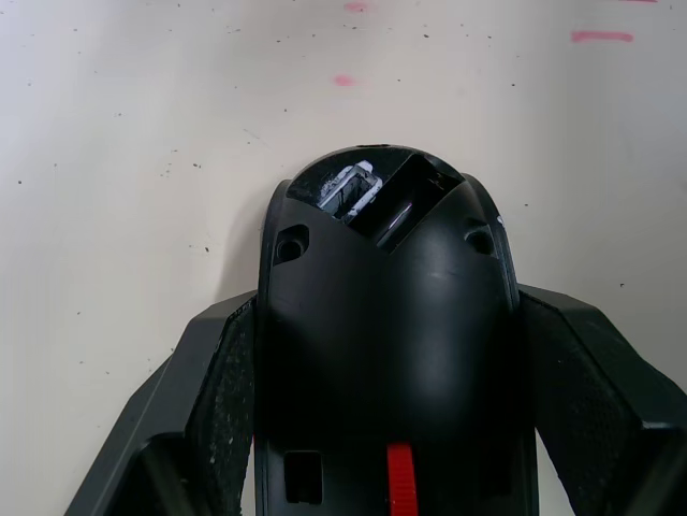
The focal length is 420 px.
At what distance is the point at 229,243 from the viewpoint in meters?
0.12

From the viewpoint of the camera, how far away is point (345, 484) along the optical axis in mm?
74

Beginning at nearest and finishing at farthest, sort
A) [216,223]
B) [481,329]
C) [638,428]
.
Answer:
[638,428] → [481,329] → [216,223]

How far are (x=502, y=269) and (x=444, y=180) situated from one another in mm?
27

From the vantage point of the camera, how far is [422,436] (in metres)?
0.07

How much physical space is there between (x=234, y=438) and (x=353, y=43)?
132 millimetres

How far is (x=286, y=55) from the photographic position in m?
0.14

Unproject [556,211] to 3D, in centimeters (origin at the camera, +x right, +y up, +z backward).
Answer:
(6.1, 1.4, -11.9)

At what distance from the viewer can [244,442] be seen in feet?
0.24

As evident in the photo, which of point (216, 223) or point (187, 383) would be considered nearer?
point (187, 383)

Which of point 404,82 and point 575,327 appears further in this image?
point 404,82

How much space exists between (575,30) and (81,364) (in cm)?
18.8

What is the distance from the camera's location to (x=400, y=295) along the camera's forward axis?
0.276 feet

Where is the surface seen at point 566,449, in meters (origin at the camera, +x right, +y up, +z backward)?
(0.038, -0.032, -0.070)

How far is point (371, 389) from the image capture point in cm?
7.8

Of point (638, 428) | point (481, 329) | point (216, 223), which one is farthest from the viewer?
point (216, 223)

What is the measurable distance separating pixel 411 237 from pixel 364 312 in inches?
0.76

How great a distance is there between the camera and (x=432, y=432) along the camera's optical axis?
76 millimetres

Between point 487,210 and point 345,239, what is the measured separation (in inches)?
1.35

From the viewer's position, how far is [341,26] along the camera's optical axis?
0.491 ft

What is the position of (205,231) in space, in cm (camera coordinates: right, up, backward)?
(-4.0, 0.8, -12.1)

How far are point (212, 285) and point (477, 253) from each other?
0.07 m

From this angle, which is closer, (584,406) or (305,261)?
(584,406)
